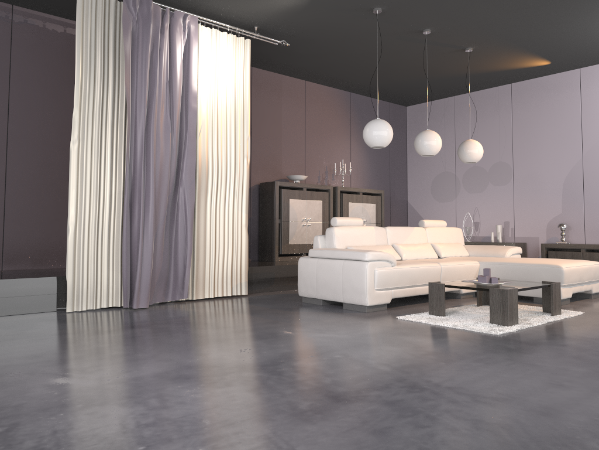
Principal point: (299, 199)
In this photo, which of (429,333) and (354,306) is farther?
(354,306)

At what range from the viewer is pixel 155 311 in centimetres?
453

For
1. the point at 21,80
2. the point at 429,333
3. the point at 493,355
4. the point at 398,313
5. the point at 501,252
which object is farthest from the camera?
the point at 501,252

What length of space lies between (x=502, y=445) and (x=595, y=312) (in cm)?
352

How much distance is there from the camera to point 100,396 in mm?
2192

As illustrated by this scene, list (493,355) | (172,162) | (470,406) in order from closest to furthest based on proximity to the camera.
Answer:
(470,406) < (493,355) < (172,162)

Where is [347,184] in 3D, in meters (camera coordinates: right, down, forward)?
(0.77, -0.24, 8.41)

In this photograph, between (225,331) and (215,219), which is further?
(215,219)

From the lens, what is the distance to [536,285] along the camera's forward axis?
13.9 feet

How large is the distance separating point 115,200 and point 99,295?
2.82ft

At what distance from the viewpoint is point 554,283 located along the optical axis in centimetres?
434

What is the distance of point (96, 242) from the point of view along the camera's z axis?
15.1 ft

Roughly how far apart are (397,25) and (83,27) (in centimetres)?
326

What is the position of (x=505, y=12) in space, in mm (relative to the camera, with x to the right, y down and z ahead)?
(2155, -1955, 5416)

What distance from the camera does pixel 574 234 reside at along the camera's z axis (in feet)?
23.7

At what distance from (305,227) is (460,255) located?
2116 mm

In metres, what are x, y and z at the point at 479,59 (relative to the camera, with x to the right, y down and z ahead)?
(2.40, -1.86, 6.91)

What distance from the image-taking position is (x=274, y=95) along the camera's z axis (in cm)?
750

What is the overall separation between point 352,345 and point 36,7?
4.73 m

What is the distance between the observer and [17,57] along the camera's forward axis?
5313 mm

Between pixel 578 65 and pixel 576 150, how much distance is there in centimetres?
117

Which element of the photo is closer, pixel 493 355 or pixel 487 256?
pixel 493 355

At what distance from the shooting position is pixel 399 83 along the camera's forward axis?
8.04m
